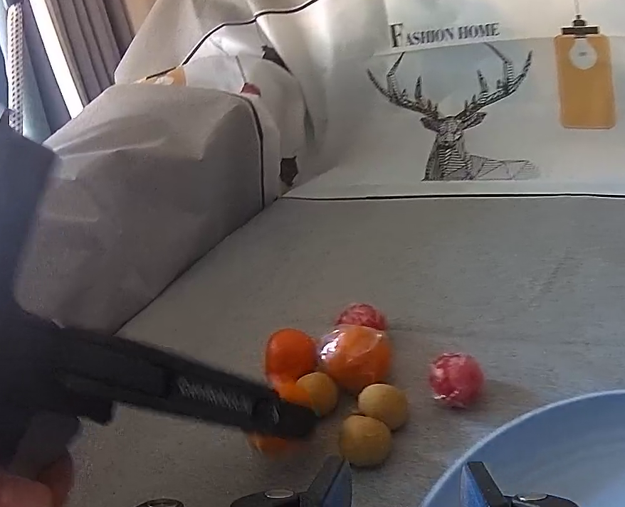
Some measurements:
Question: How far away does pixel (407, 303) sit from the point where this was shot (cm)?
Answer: About 37.7 centimeters.

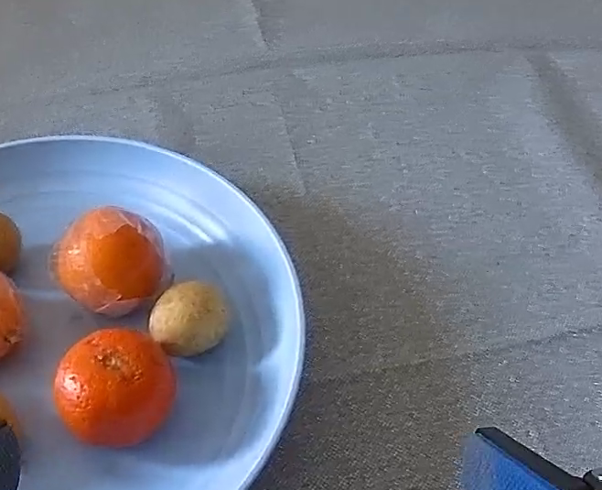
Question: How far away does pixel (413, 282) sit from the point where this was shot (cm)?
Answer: About 26.1 centimeters.

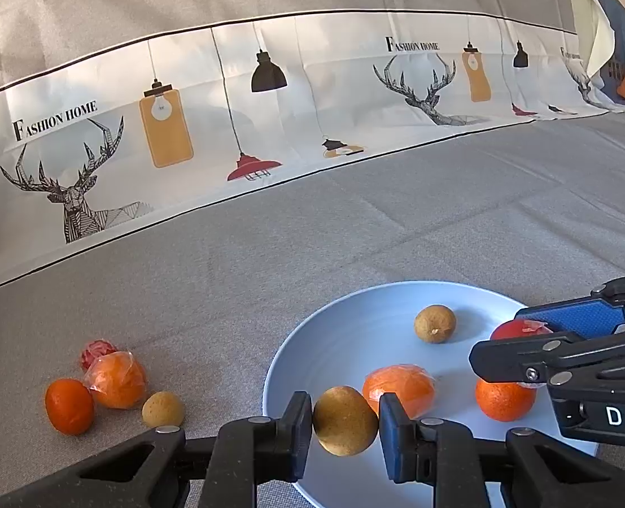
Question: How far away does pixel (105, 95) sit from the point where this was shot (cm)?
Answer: About 51.4 centimeters.

